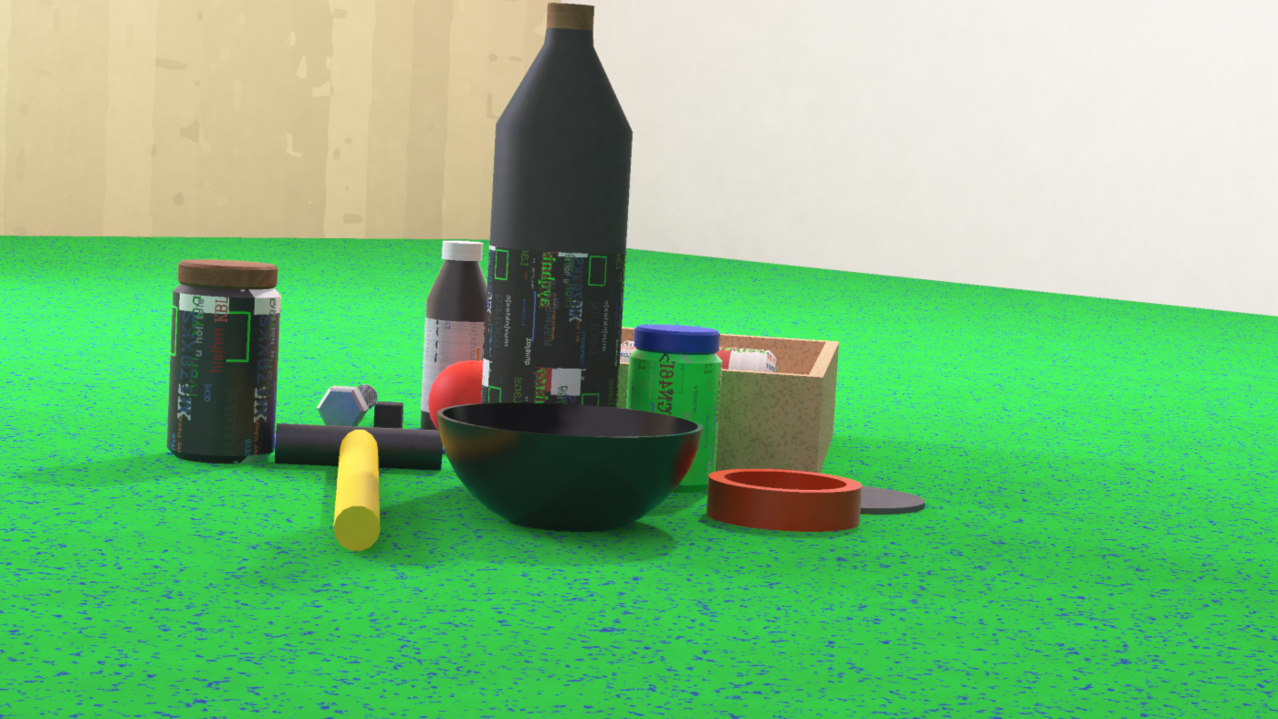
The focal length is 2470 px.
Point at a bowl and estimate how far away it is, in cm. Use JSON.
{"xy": [568, 464], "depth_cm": 139.0}
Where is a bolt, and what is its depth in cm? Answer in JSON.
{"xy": [347, 404], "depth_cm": 182.2}
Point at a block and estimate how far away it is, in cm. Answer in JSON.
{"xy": [388, 414], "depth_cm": 183.4}
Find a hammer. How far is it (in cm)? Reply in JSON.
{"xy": [358, 467], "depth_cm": 146.6}
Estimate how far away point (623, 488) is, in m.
1.406
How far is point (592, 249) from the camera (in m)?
1.553
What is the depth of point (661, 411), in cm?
160.1
